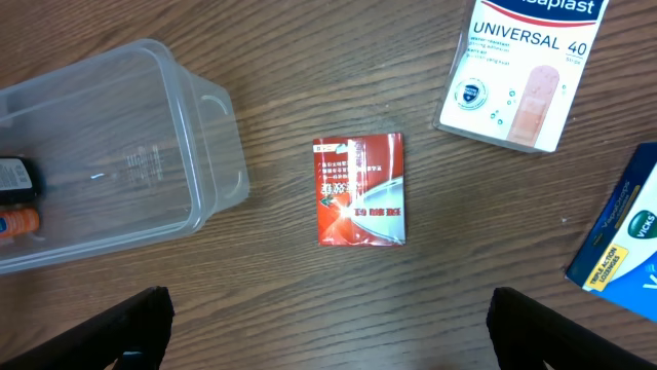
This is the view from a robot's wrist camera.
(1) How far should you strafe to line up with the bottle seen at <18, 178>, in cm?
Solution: 32.6 cm to the left
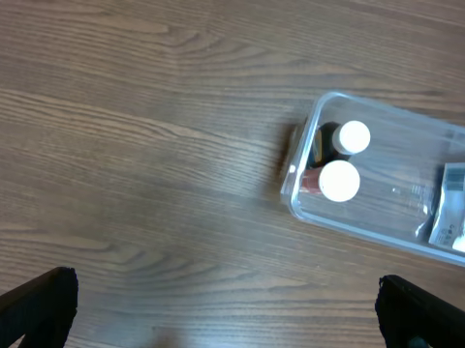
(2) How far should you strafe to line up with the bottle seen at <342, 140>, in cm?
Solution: 10.7 cm to the right
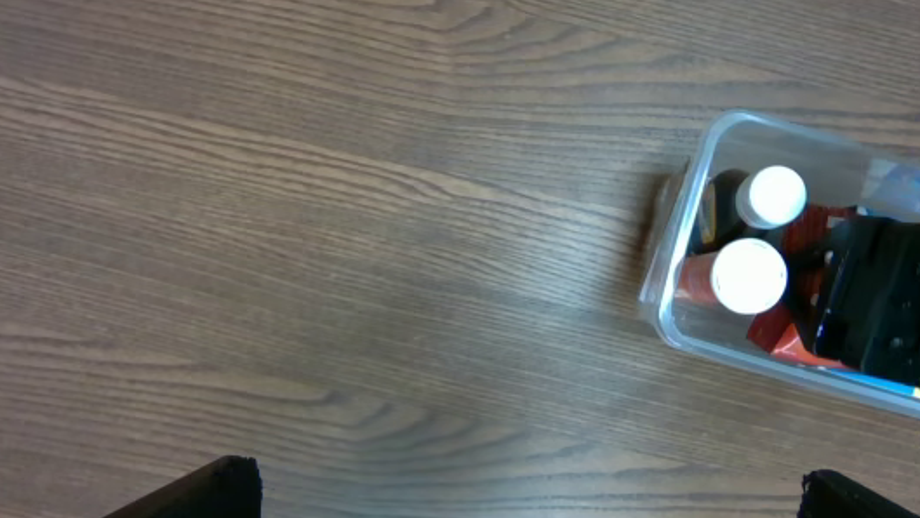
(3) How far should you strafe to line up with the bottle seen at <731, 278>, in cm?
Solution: 9.4 cm to the right
